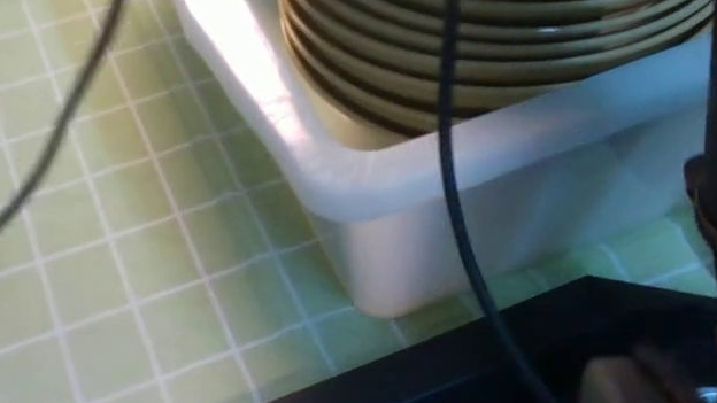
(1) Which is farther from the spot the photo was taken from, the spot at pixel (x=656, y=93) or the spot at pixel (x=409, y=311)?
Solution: The spot at pixel (x=409, y=311)
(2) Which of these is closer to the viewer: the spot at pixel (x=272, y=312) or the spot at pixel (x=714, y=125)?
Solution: The spot at pixel (x=714, y=125)
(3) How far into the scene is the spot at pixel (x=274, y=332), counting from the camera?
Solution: Approx. 51.9 cm
